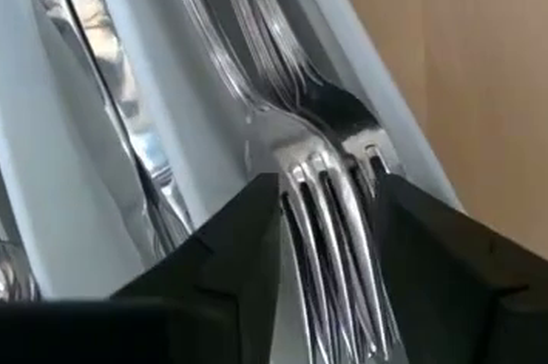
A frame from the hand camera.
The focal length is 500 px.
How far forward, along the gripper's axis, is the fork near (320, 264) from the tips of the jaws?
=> 1.8 centimetres
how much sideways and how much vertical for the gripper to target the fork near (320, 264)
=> 0.0 centimetres to the left; 3.0 centimetres down
